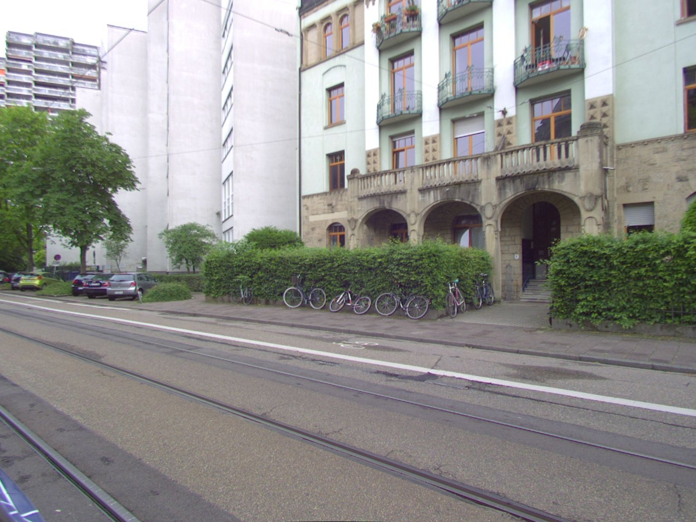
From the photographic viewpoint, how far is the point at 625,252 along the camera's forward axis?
9.19m

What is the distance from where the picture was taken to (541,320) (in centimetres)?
1121

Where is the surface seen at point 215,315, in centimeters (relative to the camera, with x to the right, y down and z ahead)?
(-446, 177, 1447)

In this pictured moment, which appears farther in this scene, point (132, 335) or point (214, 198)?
point (214, 198)

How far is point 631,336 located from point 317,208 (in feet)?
54.6

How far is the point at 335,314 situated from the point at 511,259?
719cm

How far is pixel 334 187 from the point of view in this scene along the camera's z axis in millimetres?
26075

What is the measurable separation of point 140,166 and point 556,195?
41.5 metres

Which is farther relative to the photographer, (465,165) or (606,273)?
(465,165)

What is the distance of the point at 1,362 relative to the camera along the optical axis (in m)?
6.92

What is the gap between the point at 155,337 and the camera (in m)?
9.63

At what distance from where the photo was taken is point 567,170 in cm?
1352

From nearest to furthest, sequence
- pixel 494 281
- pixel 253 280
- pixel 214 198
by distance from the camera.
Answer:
pixel 494 281
pixel 253 280
pixel 214 198

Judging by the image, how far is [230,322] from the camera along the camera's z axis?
43.9 ft

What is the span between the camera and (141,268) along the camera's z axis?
145 feet

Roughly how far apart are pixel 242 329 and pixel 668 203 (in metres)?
13.3

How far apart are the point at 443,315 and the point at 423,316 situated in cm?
57

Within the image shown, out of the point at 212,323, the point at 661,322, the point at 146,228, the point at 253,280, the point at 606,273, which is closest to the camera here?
the point at 661,322

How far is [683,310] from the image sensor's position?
8.73 metres

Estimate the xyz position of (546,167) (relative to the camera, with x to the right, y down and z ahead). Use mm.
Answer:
(6276, -2865, 13865)

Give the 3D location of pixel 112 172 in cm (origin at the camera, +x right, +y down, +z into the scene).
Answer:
(-1520, -554, 2764)

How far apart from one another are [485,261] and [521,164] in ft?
10.9

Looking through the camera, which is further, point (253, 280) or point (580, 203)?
point (253, 280)
